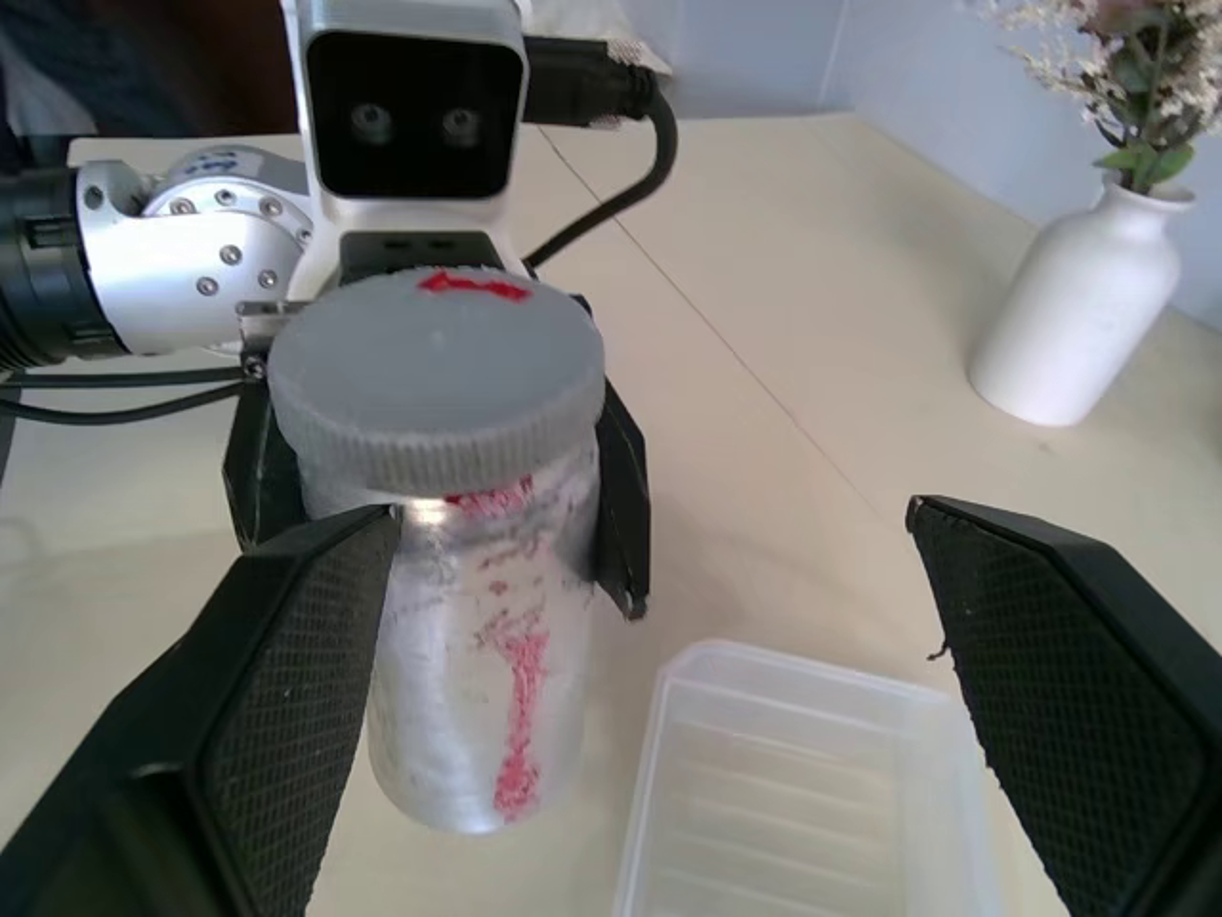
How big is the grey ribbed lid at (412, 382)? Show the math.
Physical size ≈ 4.8 cm
Endpoints: (270, 382), (602, 382)
Size in pixels = 602 - 270 = 332 px
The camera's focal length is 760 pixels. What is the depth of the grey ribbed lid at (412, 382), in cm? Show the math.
Depth = focal length · physical size / size in pixels = 760 · 4.8 / 332 = 11.0 cm
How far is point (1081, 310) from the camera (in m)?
0.43
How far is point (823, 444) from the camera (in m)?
0.43
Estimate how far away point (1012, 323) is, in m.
0.46
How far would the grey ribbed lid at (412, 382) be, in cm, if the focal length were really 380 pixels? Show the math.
Depth = focal length · physical size / size in pixels = 380 · 4.8 / 332 = 5.5 cm
